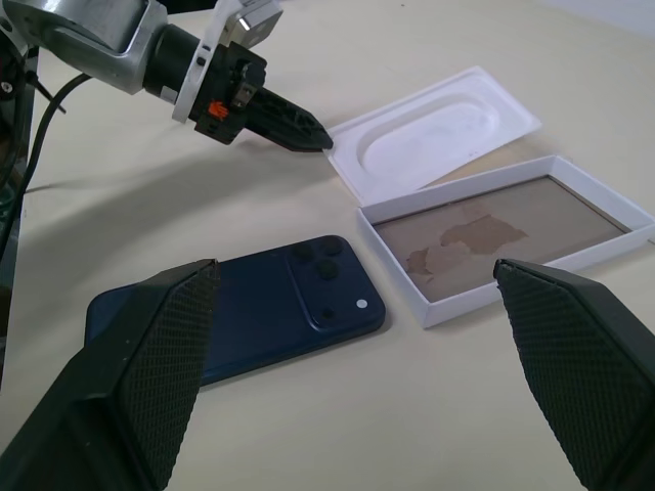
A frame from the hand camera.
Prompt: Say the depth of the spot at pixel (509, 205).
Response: 0.275 m

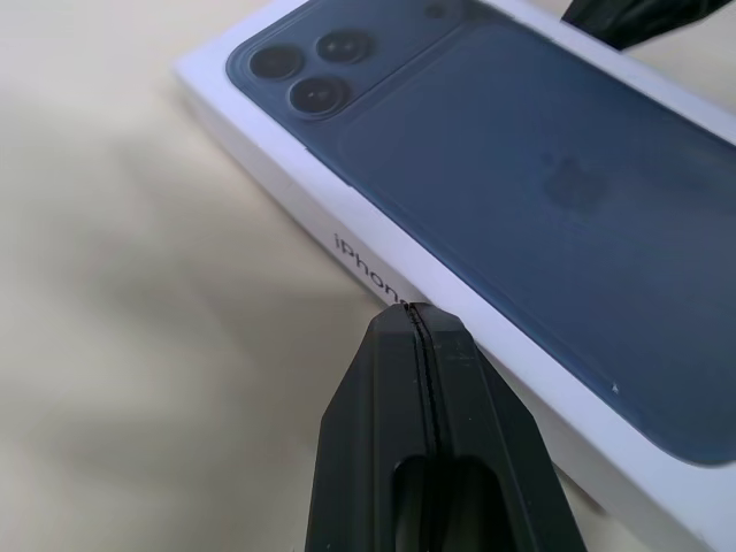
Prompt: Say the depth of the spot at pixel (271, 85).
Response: 0.115 m

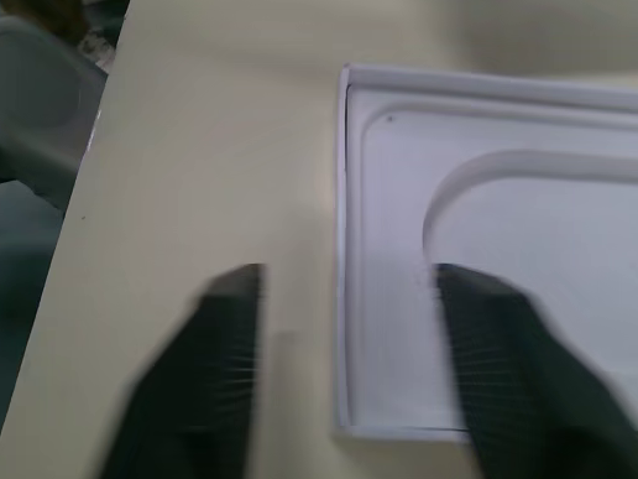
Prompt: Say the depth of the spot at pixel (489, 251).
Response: 0.137 m

